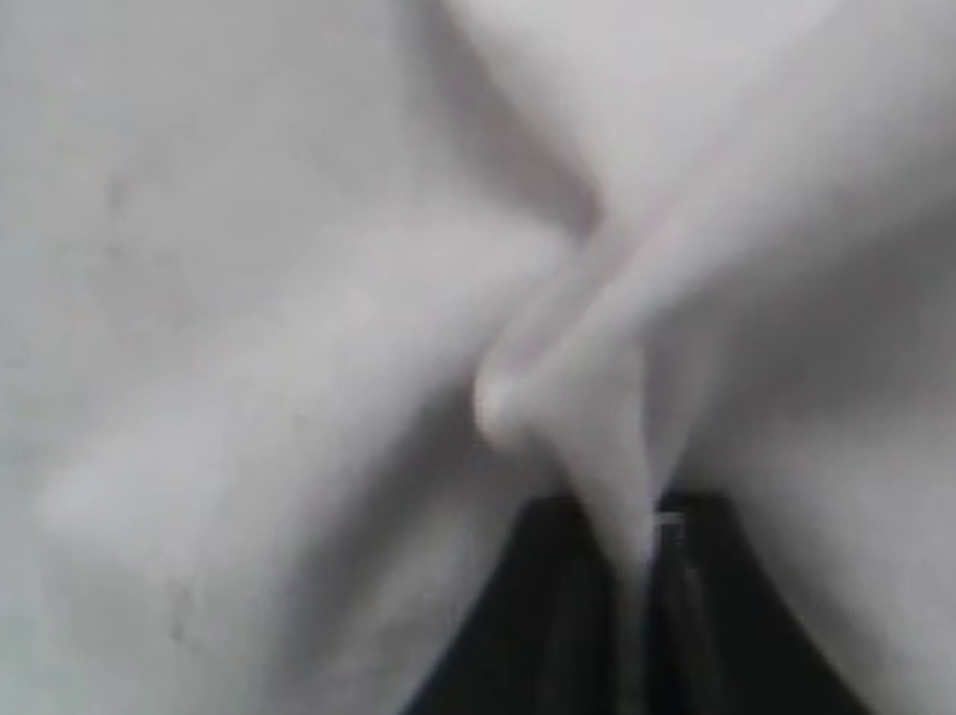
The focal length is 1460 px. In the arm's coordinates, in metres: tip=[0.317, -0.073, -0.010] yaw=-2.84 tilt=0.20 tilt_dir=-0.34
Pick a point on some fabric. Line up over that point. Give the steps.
Fabric: at (326, 61)
Going straight down, the gripper lands at: (640, 565)
Offset right in the picture ≈ -0.026 m
Offset up in the picture ≈ 0.043 m
Picture right, in the arm's axes = (cos(yaw), sin(yaw)) = (cos(-2.84), sin(-2.84)) = (-0.955, -0.297)
Picture up, in the arm's axes = (-sin(yaw), cos(yaw)) = (0.297, -0.955)
Move = offset right · picture right + offset up · picture up = -0.026 · (-0.955, -0.297) + 0.043 · (0.297, -0.955) = (0.038, -0.033) m
Goal = tip + move = (0.317, -0.073) + (0.038, -0.033) = (0.355, -0.106) m
Distance to move = √(0.038² + (-0.033)²) = 0.050 m
Lined up to begin with (within 0.02 m)? 0.050 ≥ 0.02, so no
